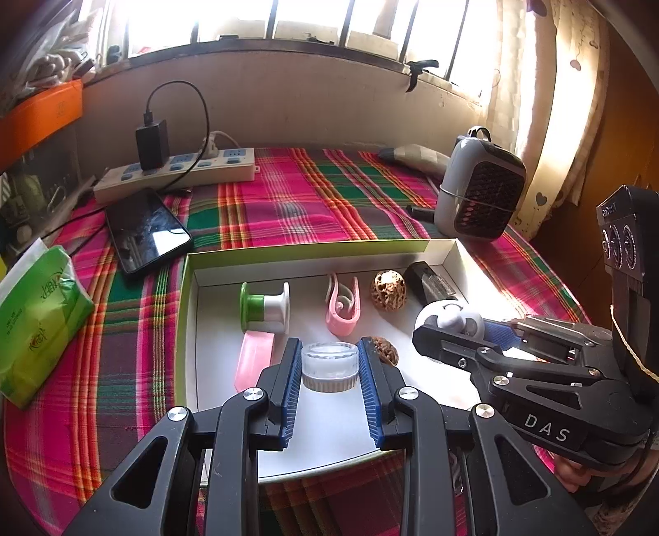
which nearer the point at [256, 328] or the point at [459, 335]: the point at [459, 335]
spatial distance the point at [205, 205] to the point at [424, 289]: 25 centimetres
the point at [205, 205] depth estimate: 26 centimetres
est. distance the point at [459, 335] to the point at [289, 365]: 9 centimetres
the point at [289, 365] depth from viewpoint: 10 centimetres
